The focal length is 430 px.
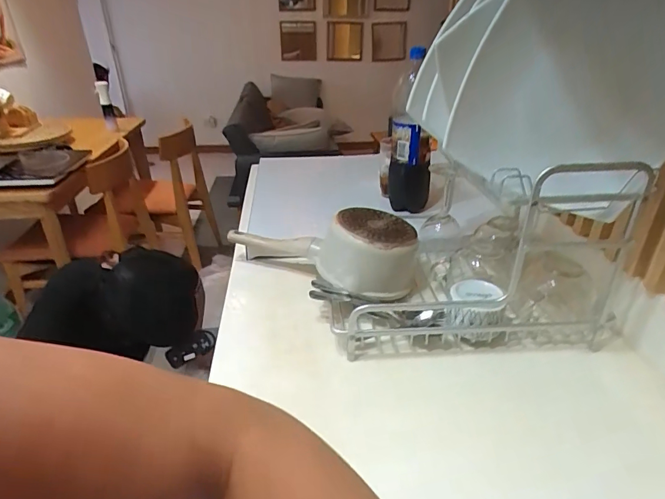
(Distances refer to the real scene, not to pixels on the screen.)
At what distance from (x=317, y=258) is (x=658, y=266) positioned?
0.469 meters

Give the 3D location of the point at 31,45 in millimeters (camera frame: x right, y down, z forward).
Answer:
(-1451, -983, 2088)

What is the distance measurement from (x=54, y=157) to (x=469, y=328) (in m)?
1.673

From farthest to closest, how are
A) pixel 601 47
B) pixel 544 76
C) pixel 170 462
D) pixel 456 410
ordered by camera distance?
pixel 456 410 → pixel 544 76 → pixel 601 47 → pixel 170 462

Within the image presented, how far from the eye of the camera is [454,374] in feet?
1.937

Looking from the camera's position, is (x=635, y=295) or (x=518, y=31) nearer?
(x=518, y=31)

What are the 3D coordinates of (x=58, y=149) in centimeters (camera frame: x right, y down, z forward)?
(-102.2, -37.4, 161.6)

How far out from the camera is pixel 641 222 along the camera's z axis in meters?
0.563

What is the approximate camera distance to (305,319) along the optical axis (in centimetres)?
66.5

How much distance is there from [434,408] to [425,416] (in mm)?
16

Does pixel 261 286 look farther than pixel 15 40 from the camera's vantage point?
No

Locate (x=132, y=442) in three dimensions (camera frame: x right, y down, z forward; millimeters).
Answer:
(-97, 93, 210)

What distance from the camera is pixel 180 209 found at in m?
2.141

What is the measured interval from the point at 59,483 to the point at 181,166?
81.33 inches

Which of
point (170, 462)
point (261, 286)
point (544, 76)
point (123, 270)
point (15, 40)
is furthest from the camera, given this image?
point (15, 40)

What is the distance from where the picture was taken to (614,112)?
476mm

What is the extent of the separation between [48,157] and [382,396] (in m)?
1.651

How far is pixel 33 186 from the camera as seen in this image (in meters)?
1.415

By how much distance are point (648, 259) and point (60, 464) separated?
0.653m

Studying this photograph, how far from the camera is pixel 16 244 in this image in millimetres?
1564

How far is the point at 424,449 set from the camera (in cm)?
56.2

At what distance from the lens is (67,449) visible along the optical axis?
19.4 cm

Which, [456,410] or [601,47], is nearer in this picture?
[601,47]
